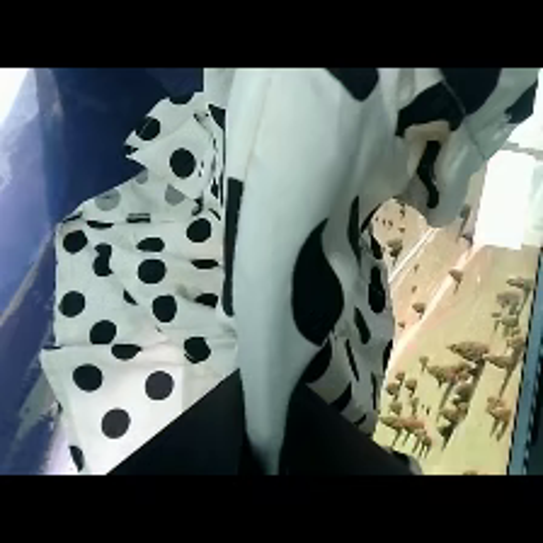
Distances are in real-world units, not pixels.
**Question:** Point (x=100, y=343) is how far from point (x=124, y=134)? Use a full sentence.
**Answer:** From point (x=124, y=134) to point (x=100, y=343) it is 0.254 m.

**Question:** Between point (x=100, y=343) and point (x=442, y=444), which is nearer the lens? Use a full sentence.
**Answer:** Between point (x=442, y=444) and point (x=100, y=343), the one more in the foreground is point (x=442, y=444).

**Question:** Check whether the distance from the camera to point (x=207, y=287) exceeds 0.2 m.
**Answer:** yes

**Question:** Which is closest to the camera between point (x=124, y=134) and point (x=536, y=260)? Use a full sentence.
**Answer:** When point (x=124, y=134) and point (x=536, y=260) are compared by distance to the camera, the closer is point (x=536, y=260).

